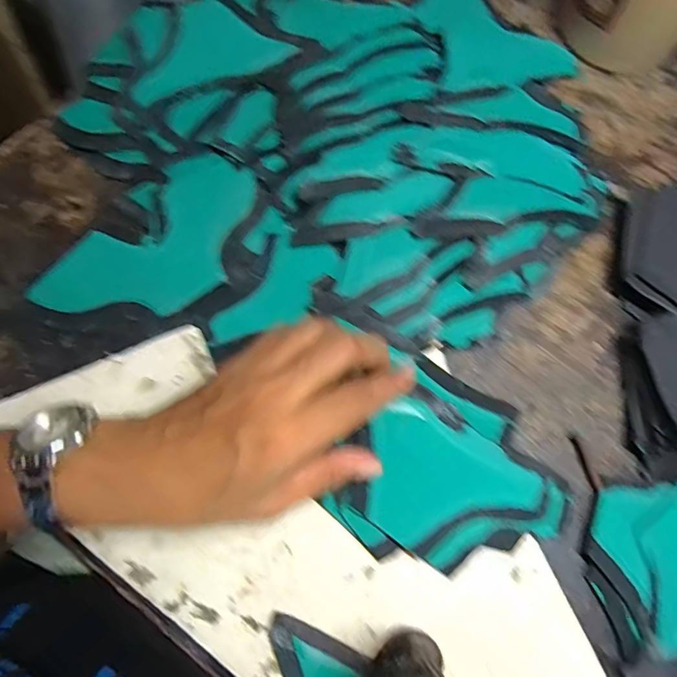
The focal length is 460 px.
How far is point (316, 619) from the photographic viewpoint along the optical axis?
25.4cm

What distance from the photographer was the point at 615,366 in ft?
1.056

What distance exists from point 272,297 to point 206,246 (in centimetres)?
6.1

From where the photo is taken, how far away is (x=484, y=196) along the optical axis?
0.326 metres

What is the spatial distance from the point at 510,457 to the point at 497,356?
7.6 centimetres

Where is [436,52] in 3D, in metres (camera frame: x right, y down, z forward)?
(0.078, -0.227, 0.369)

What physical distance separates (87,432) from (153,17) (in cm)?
32.8

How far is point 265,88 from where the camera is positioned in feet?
1.151

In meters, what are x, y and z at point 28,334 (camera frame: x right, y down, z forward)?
(-0.205, -0.003, 0.306)

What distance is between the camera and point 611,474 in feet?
0.992

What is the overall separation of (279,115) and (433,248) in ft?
0.501

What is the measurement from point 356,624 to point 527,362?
20.0cm

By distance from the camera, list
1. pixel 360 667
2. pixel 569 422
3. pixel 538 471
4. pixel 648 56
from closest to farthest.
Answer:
pixel 360 667, pixel 538 471, pixel 569 422, pixel 648 56

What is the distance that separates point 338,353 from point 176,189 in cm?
20.3

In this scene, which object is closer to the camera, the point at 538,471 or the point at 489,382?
the point at 538,471

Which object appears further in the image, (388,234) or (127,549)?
(388,234)

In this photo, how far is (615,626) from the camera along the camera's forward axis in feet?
0.907

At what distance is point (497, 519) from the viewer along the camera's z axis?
0.264 meters

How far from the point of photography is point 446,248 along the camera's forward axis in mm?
323

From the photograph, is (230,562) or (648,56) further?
(648,56)

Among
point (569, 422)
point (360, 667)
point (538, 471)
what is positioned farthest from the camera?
point (569, 422)

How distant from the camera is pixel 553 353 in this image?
32.6 cm

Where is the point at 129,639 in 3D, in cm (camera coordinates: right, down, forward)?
(-15.7, 22.7, 34.9)
